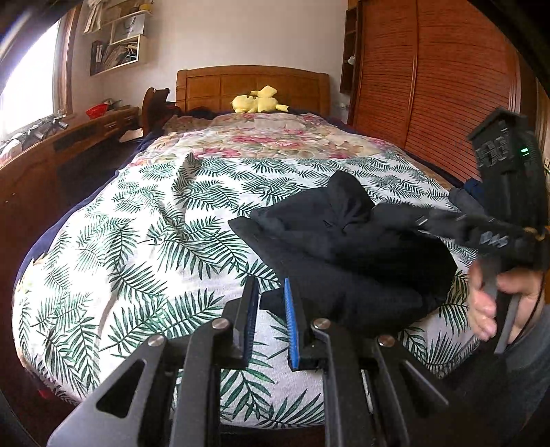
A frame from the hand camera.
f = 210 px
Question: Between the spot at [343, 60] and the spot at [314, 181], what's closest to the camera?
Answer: spot at [314, 181]

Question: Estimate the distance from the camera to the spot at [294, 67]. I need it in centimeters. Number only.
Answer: 158.1

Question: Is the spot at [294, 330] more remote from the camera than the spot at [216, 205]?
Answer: No

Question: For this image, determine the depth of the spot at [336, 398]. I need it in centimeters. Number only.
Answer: 4.2

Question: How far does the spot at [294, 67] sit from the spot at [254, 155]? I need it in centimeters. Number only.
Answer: 152.6

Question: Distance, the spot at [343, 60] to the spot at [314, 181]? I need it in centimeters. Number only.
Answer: 193.6

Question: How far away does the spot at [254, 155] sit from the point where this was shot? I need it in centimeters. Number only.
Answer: 77.4

